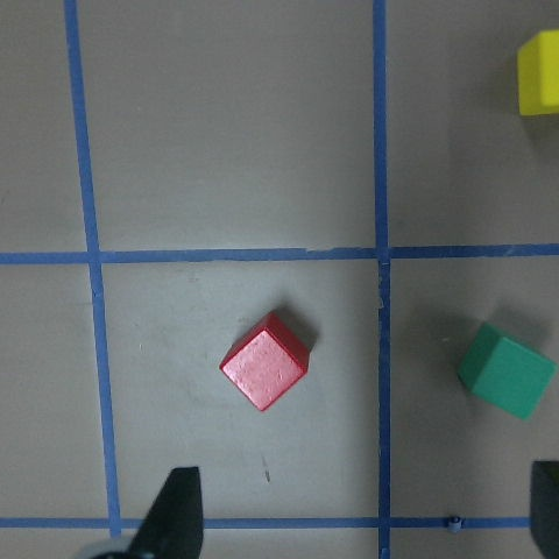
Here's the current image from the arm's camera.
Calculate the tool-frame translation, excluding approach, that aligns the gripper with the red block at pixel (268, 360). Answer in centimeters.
Shift 5.3 centimeters to the left and 3.0 centimeters down.
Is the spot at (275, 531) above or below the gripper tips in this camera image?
In the camera image, the spot at (275, 531) is below the gripper tips.
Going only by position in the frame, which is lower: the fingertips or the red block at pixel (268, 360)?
In the frame, the fingertips appear lower than the red block at pixel (268, 360).
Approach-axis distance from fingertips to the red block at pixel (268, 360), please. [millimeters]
Looks like 247 millimeters.
